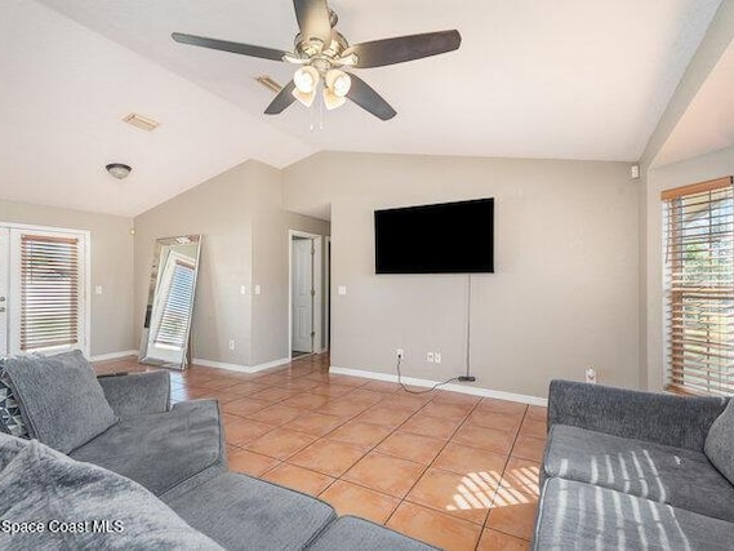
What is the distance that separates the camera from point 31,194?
4.50 meters

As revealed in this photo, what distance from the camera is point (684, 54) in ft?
6.19

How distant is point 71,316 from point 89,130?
2.97m

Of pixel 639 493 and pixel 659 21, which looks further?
pixel 659 21

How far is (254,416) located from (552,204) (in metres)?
3.40

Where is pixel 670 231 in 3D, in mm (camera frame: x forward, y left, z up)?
(2941, -2336, 337)

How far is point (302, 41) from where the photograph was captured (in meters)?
1.75

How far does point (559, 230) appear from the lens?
359 cm

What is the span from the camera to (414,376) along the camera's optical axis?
427 cm

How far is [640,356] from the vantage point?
329cm

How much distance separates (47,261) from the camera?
492 centimetres

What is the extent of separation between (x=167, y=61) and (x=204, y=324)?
3427mm

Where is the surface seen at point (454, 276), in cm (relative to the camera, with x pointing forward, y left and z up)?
(405, -94, -2)

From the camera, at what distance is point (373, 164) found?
4.52 m

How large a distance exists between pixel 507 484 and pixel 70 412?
2.36m

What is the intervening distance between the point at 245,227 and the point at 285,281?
3.19 ft

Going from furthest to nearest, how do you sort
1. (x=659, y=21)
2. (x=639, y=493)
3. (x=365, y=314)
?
(x=365, y=314)
(x=659, y=21)
(x=639, y=493)

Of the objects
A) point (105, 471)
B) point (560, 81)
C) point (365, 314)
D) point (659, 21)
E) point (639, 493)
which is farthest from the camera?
point (365, 314)

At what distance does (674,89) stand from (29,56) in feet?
14.0

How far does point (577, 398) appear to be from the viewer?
2030 millimetres

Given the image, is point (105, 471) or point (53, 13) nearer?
point (105, 471)

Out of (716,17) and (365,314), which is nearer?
(716,17)

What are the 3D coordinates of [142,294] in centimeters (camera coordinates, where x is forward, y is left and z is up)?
(581, 357, -31)
